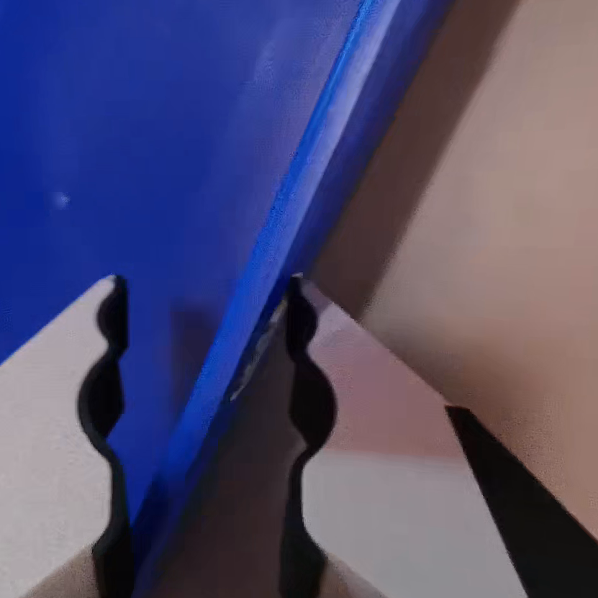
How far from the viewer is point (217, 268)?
0.189 meters

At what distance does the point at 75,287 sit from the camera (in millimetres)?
202

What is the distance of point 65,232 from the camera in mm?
202

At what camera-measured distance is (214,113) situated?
18.6cm

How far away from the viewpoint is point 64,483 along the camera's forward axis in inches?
2.85

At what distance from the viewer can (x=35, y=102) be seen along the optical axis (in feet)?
0.663

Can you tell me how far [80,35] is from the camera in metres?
0.196

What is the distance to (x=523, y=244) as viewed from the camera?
16.9 cm

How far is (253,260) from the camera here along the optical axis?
10.2cm
